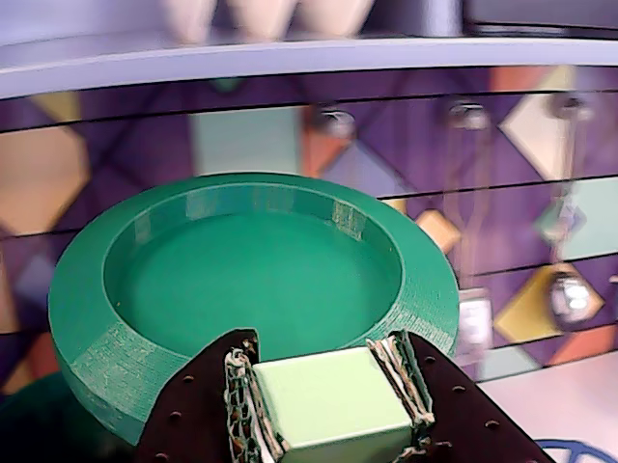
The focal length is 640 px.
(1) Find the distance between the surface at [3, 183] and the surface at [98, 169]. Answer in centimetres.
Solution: 4.9
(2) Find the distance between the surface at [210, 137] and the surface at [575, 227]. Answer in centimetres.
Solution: 26.4
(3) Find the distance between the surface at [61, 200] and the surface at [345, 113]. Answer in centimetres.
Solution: 16.4
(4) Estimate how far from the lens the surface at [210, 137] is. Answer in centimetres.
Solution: 34.4
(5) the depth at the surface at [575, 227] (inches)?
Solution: 17.5
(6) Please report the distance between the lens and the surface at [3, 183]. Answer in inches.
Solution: 12.4
